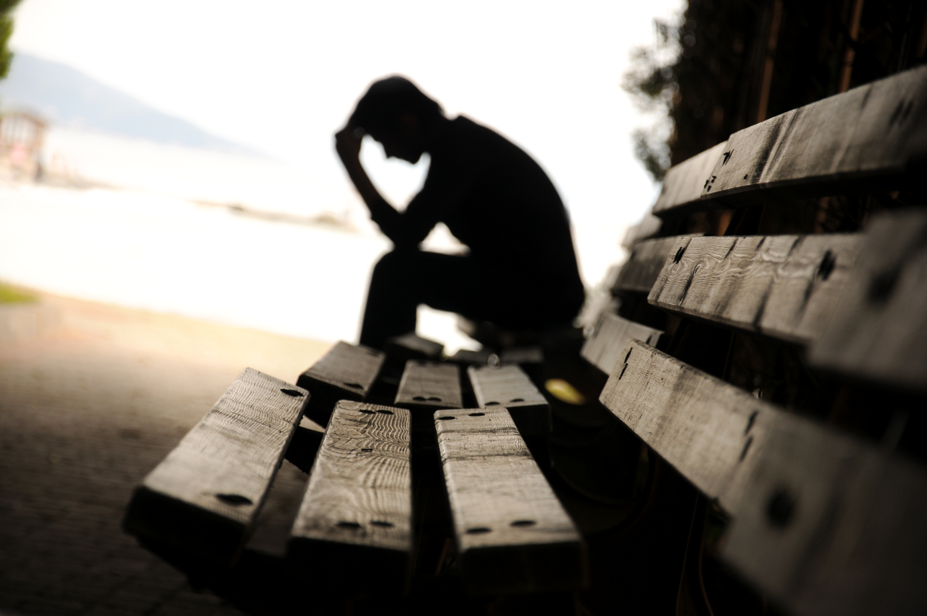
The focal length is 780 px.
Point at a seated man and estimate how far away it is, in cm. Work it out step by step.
Position in the image: (471, 210)
Endpoints: (365, 94), (543, 329)
Size in pixels = √((543 − 365)² + (329 − 94)²) = 295 px
Real size ≈ 81.6 cm
Distance from the camera = focal length × real size / size in pixels = 780 × 81.6 / 295 = 215.8 cm
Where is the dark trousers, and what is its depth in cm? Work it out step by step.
Position in the image: (462, 295)
Endpoints: (368, 293), (583, 297)
Size in pixels = √((583 − 368)² + (297 − 293)²) = 215 px
Real size ≈ 57.8 cm
Distance from the camera = focal length × real size / size in pixels = 780 × 57.8 / 215 = 209.7 cm
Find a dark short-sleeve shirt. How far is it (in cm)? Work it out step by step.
Position in the image: (489, 207)
Endpoints: (428, 172), (575, 257)
Size in pixels = √((575 − 428)² + (257 − 172)²) = 170 px
Real size ≈ 47.7 cm
Distance from the camera = focal length × real size / size in pixels = 780 × 47.7 / 170 = 218.9 cm
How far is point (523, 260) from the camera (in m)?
2.18
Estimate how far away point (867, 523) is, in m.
0.69
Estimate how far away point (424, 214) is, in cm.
208.4
